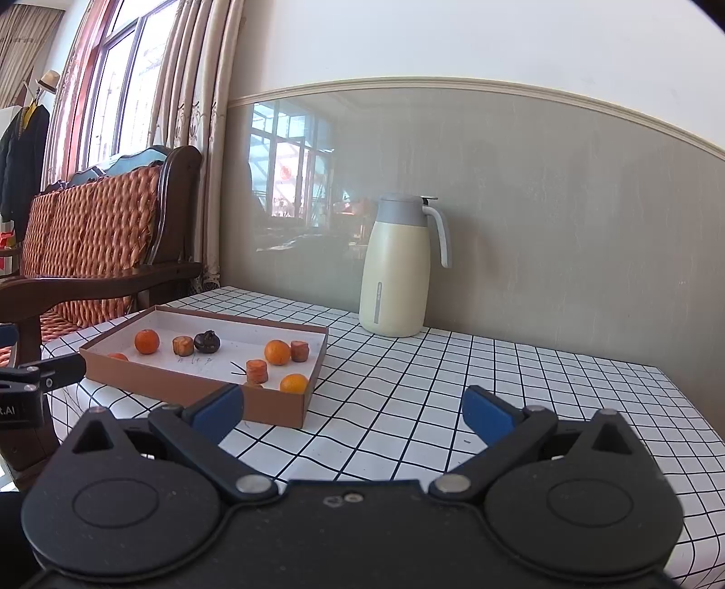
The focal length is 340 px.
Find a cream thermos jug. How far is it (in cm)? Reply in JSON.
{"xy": [396, 272], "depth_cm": 61.4}
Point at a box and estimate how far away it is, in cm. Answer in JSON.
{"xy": [167, 377], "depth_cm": 34.2}
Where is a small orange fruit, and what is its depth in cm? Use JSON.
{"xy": [277, 352], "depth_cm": 48.0}
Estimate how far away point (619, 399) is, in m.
0.42
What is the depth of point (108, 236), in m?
0.83
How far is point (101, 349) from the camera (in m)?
0.39
